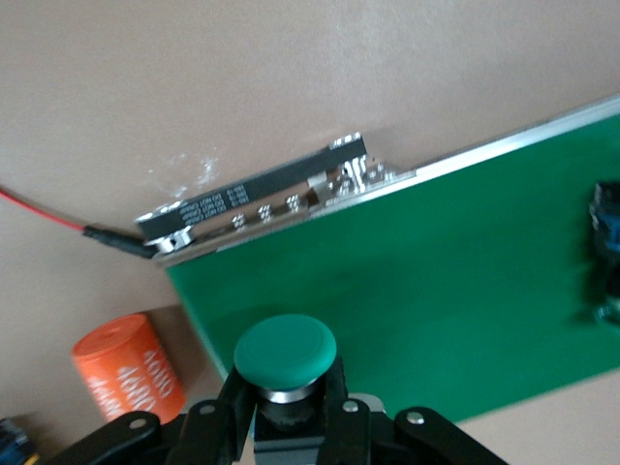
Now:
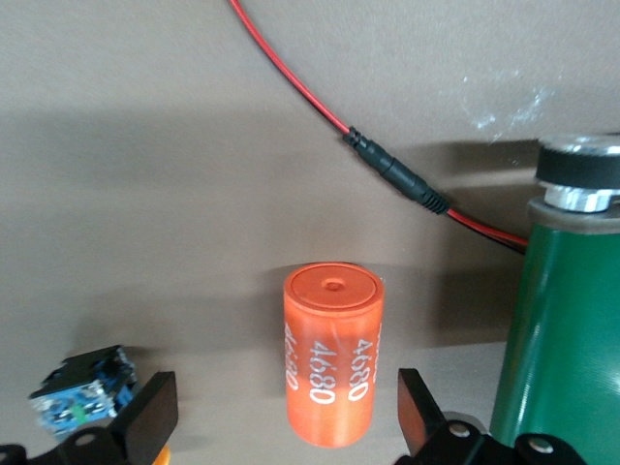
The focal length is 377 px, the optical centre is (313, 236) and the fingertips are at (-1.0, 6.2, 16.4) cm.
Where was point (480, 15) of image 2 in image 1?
[136, 132]
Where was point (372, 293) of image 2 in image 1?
[139, 325]
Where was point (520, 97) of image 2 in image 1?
[195, 169]
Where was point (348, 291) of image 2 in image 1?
[122, 331]
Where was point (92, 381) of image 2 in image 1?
out of view
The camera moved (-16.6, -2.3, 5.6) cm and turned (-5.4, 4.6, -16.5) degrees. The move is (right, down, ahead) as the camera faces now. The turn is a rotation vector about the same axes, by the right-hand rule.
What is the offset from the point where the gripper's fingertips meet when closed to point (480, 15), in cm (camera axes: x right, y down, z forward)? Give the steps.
Match in image 1: (136, 132)
Lens distortion: small
Without the rotation = (136, 132) rotated by (5.4, -4.6, 16.5) degrees = (136, 33)
Shift in x = 136 - 480 = -344 px
Pixels from centre = 136 - 313 = -177 px
Depth = (focal length * move right - pixels from centre * move ahead) / shift = (377 * (-16.6) - (-177) * 5.6) / (-344) = (-6258.2 - (-991.2)) / (-344) = -5267 / (-344) = 15.3 cm
Right of the camera ~ 6.9 cm
Down from the camera ~ -9.1 cm
From the fingertips = (right, down, depth) - fingertips = (6.9, -9.1, 15.3) - (-1.0, 6.2, 16.4) = (7.9, -15.3, -1.1) cm
If I closed now, would that point be between the fingertips? no
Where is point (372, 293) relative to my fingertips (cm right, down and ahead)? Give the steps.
Match in image 1: (139, 325)
Lens distortion: small
Without the rotation = (139, 325) rotated by (5.4, -4.6, 16.5) degrees = (90, 233)
Shift in x = 90 - 372 = -282 px
Pixels from centre = 90 - 313 = -223 px
Depth = (focal length * move right - pixels from centre * move ahead) / shift = (377 * (-16.6) - (-223) * 5.6) / (-282) = (-6258.2 - (-1248.8)) / (-282) = -5009.4 / (-282) = 17.8 cm
Right of the camera = (x - centre x) * depth / focal length = (372 - 313) * 17.8 / 377 = 2.8 cm
Down from the camera = (y - centre y) * depth / focal length = (293 - 236) * 17.8 / 377 = 2.7 cm
From the fingertips = (right, down, depth) - fingertips = (2.8, 2.7, 17.8) - (-1.0, 6.2, 16.4) = (3.8, -3.5, 1.4) cm
If I closed now, would that point be between the fingertips? no
